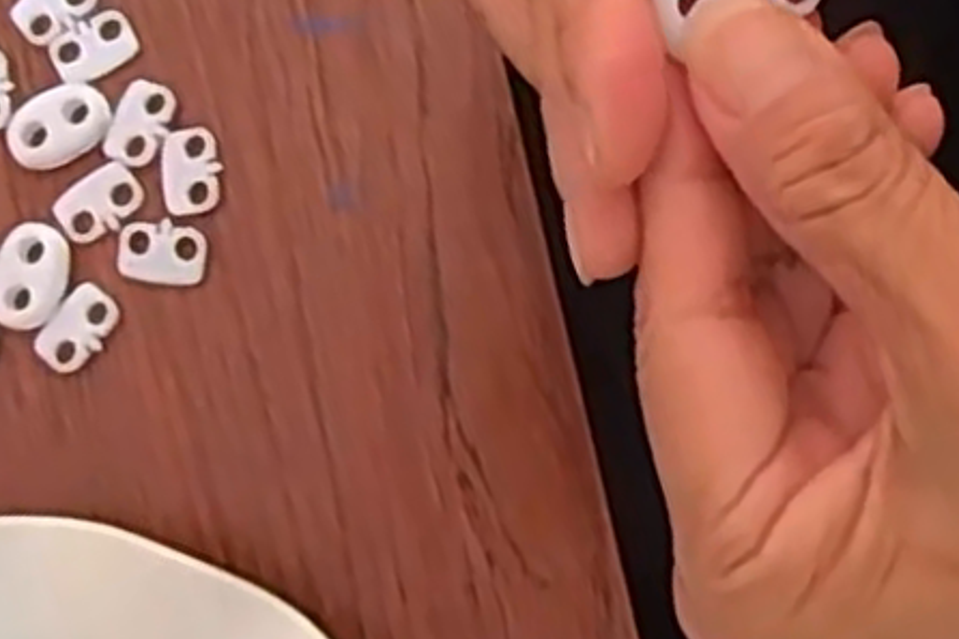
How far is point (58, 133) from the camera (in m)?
0.296
